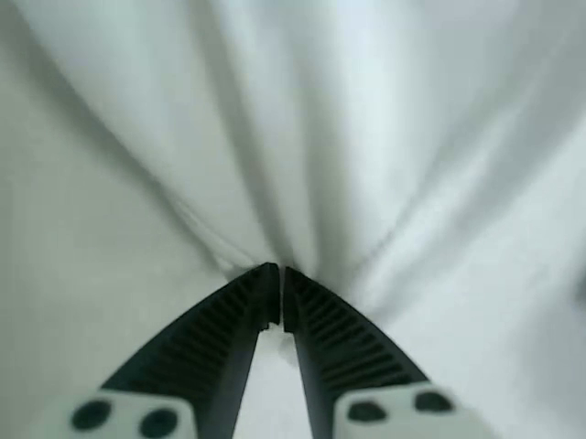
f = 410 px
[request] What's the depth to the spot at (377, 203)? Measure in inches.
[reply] About 4.8 in.
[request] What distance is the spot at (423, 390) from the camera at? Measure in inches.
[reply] About 3.1 in.
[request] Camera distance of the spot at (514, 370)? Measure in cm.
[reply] About 13.6 cm.
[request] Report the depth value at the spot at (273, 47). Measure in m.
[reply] About 0.110 m.
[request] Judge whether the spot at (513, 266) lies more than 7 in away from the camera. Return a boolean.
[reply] False
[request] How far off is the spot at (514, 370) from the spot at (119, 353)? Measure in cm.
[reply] About 12.6 cm.
